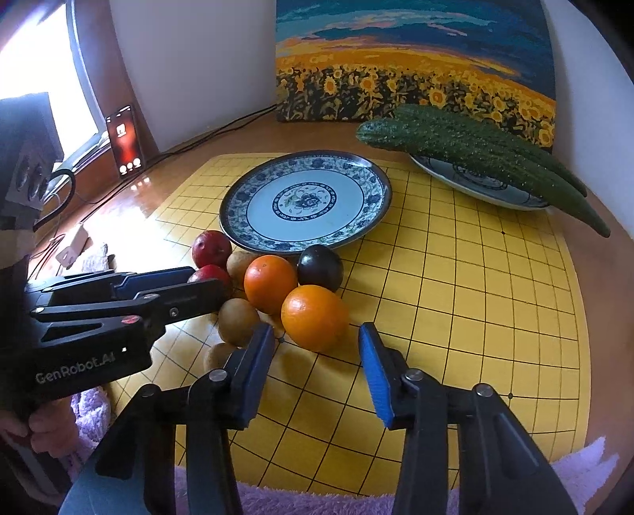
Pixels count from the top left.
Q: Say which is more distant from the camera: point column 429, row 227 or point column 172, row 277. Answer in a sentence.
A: Point column 429, row 227 is deeper.
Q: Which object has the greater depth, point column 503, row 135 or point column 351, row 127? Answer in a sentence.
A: The farther one is point column 351, row 127.
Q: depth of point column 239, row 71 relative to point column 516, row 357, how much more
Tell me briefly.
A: by 258mm
